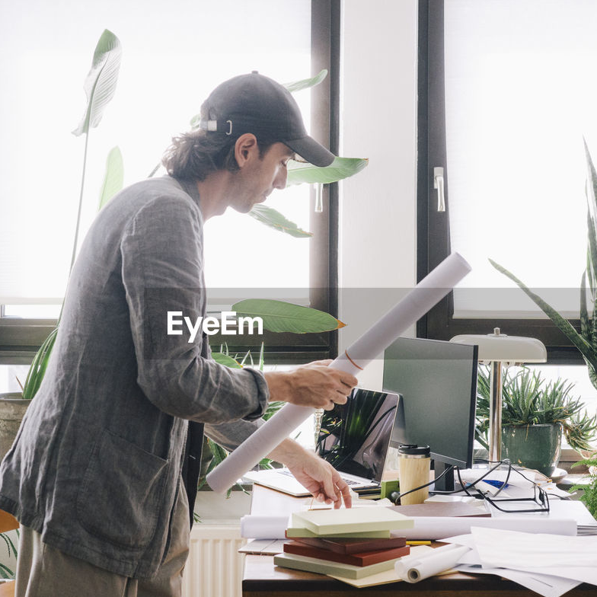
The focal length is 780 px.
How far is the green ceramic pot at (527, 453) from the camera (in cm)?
240.4
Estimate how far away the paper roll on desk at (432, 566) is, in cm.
140.1
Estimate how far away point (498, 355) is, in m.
2.260
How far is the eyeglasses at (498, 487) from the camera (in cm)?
192.2
